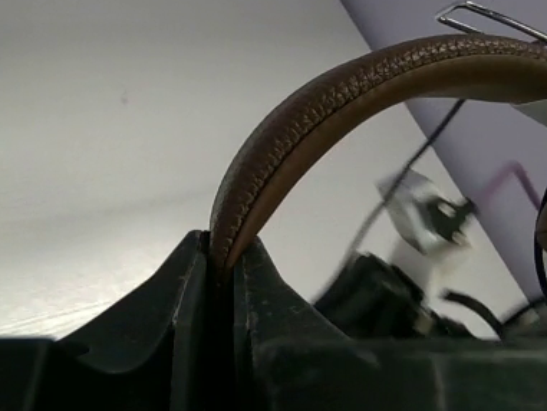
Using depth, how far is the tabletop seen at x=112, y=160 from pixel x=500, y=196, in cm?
53.9 cm
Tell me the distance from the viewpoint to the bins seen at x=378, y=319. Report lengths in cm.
bins not found
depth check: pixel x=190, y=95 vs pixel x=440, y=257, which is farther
pixel x=190, y=95
